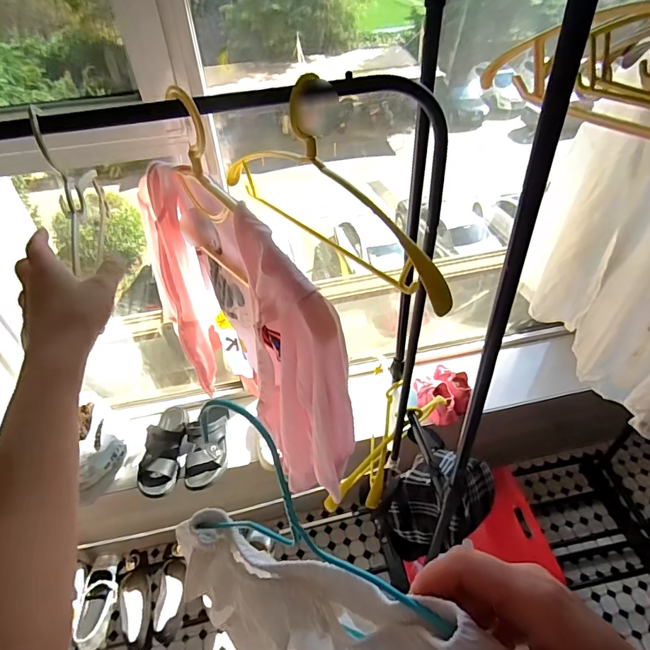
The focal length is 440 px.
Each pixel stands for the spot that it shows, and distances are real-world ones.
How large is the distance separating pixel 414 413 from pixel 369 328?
2.582 ft

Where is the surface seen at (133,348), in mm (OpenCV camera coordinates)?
(-715, 89, 1655)

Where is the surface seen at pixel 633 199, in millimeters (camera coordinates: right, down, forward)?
(569, -232, 818)

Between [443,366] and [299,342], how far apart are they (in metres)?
1.07

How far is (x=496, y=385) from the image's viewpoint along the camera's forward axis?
66.79 inches

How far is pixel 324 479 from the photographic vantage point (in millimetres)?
509

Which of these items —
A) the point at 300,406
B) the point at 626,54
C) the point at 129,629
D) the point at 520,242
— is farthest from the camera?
the point at 129,629

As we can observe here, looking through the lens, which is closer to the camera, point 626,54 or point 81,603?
point 626,54

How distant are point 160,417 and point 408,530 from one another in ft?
2.68

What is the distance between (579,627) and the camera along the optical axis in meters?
0.20

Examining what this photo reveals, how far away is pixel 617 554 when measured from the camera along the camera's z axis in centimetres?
137.0

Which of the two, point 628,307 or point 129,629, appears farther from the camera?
point 129,629

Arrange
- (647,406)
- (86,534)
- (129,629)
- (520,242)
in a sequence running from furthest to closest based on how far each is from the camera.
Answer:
(86,534) → (129,629) → (647,406) → (520,242)

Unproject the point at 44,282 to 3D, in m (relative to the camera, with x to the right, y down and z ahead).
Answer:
(-0.214, -0.033, 0.339)

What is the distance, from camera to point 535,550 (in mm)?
1301

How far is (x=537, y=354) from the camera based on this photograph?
156.2cm

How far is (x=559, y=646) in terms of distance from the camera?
0.641ft

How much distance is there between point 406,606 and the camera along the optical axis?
0.23 meters

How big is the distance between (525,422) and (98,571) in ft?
5.33

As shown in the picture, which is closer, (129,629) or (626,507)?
(129,629)

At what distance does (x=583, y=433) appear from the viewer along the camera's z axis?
5.667 feet

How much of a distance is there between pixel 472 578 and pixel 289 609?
138mm

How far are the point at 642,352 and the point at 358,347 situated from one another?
97.5cm
